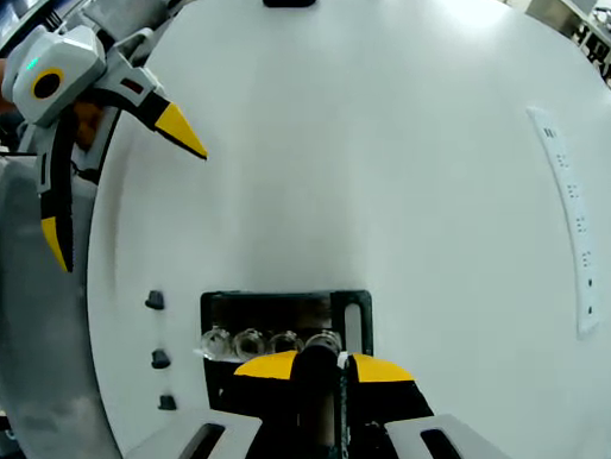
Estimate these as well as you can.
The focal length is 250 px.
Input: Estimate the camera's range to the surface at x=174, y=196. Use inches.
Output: Approximately 8.7in.
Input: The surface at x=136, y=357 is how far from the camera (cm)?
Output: Estimated at 18.6cm.
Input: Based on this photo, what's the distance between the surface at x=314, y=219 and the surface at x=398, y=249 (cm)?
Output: My estimate is 7.0cm.
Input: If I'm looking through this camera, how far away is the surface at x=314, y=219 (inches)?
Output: I'd say 7.8in.
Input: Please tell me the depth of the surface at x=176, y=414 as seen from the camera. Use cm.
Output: About 16.8cm from the camera.
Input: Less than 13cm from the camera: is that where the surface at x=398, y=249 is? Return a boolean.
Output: false
